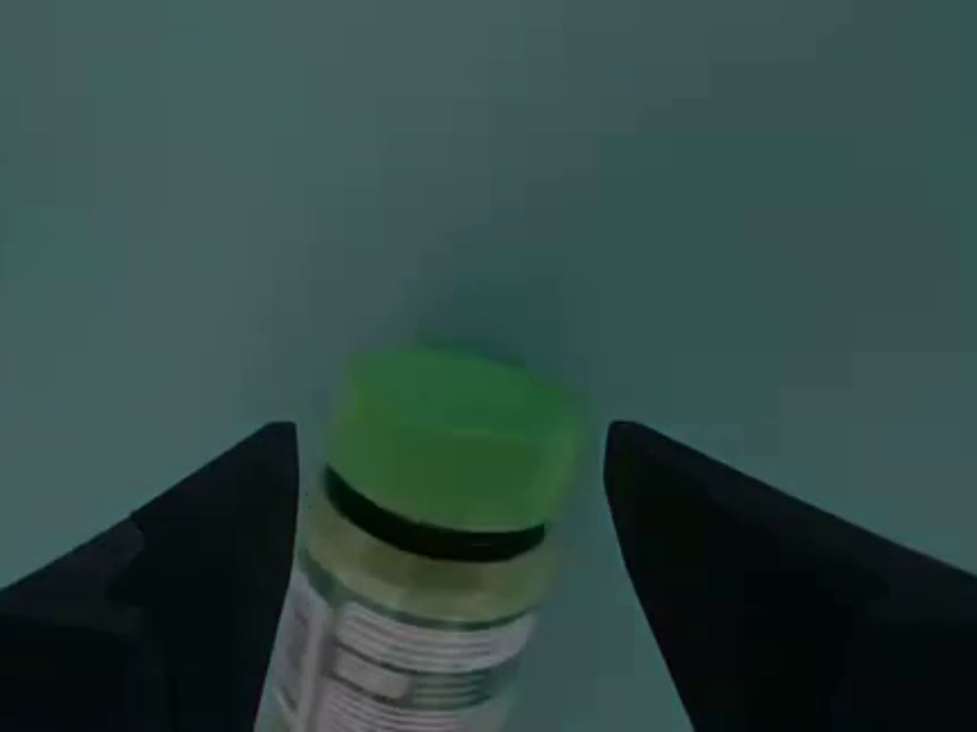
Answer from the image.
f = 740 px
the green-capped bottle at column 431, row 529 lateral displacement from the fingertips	0.002m left
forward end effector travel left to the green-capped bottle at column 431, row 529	0.013m
